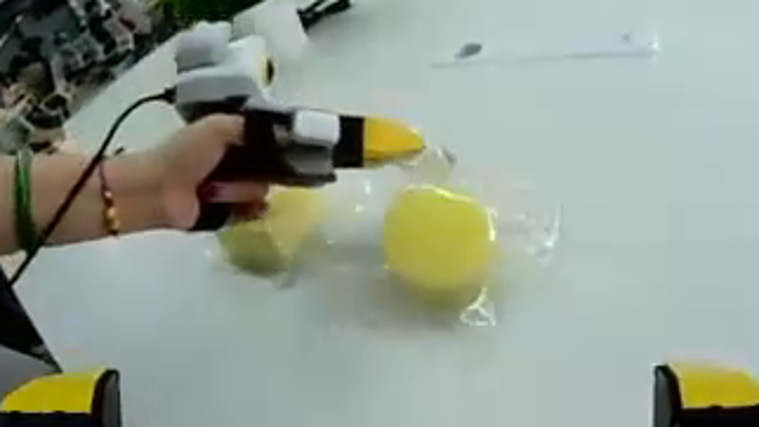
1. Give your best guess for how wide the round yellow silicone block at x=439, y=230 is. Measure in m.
0.079 m
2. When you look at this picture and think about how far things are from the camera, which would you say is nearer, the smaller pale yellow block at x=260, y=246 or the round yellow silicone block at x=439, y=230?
The round yellow silicone block
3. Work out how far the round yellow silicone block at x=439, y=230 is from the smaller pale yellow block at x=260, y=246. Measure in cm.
19.1 cm
